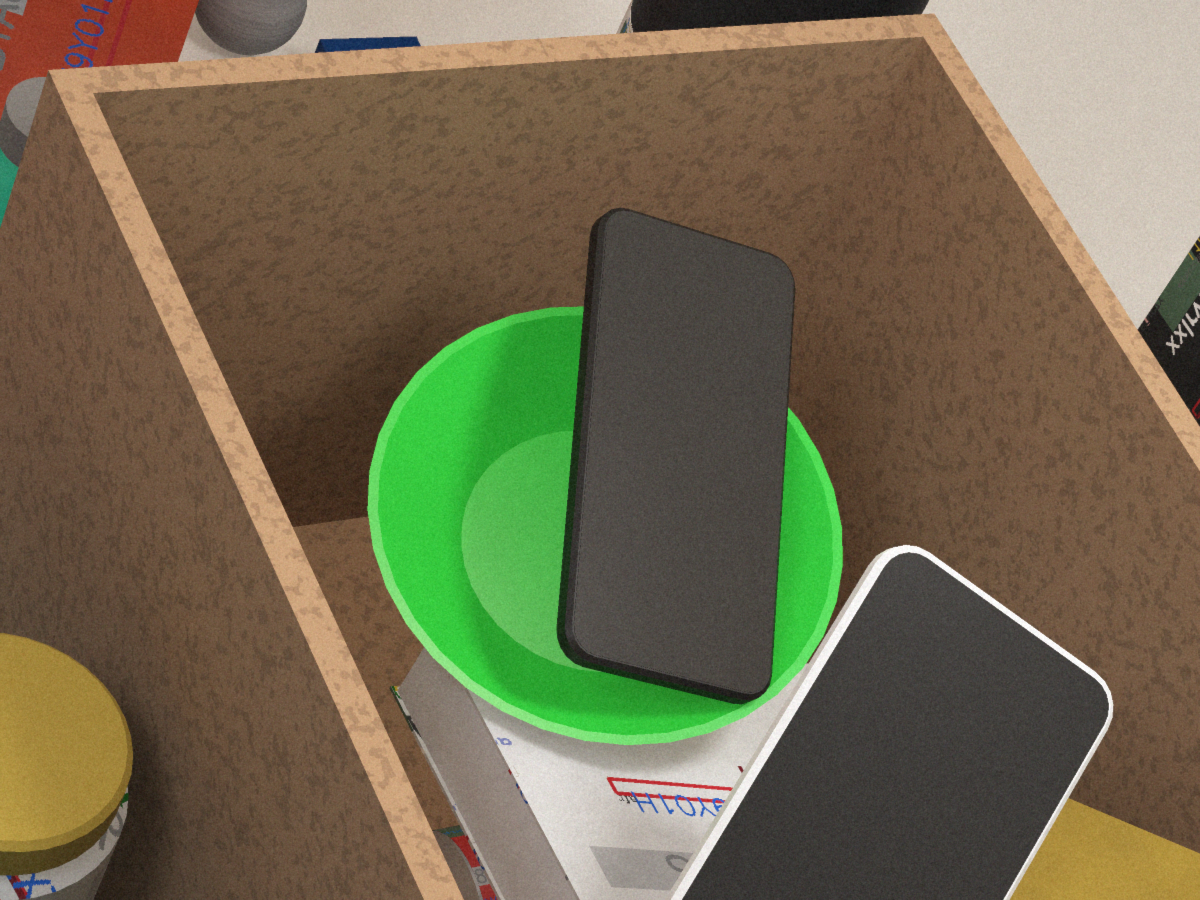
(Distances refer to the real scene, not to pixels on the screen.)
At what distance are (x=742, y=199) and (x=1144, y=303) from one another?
0.33m

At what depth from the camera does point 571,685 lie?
100.7 centimetres

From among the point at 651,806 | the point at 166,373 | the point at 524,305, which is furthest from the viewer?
the point at 524,305

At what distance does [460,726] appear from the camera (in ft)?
3.26

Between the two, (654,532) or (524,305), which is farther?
(524,305)

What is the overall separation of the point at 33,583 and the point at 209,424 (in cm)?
14.2

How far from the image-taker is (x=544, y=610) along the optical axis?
1.02 meters

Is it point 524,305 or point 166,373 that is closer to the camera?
point 166,373

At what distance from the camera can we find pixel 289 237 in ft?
3.40

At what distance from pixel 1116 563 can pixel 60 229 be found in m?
0.33

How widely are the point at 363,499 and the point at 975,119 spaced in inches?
9.76

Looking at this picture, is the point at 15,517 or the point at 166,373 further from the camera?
the point at 15,517

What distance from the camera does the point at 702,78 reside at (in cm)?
105.8

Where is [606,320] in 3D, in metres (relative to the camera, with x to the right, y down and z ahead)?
(0.002, -0.038, 1.005)

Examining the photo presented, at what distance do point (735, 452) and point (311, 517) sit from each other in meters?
0.20

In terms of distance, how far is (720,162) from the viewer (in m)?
1.10

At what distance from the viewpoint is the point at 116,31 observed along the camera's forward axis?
46.86 inches

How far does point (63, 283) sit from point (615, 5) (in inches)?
19.41

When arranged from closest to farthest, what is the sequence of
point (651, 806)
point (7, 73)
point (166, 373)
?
point (166, 373)
point (651, 806)
point (7, 73)

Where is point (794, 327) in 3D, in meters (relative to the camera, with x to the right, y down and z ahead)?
(0.066, -0.041, 1.170)

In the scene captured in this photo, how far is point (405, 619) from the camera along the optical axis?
98.6cm

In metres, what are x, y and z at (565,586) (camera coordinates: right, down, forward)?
(-0.010, 0.038, 0.976)

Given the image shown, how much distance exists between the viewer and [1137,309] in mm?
1391
